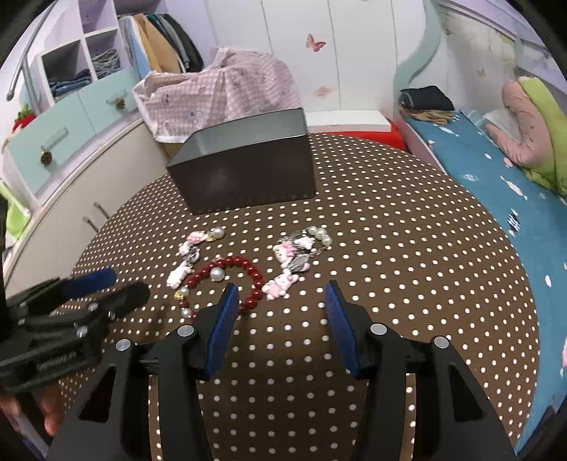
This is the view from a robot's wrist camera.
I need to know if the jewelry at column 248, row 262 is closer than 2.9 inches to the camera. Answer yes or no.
no
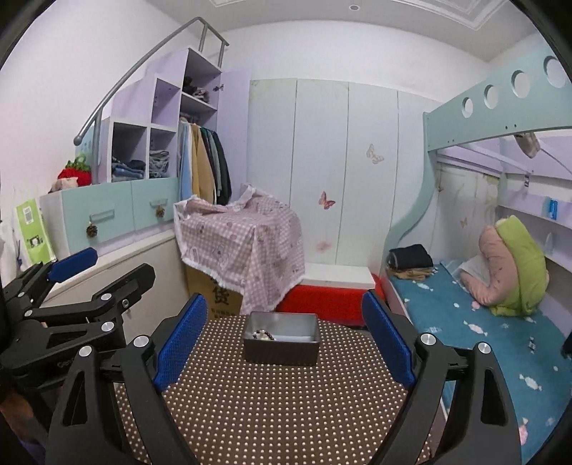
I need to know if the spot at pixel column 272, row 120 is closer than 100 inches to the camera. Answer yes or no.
yes
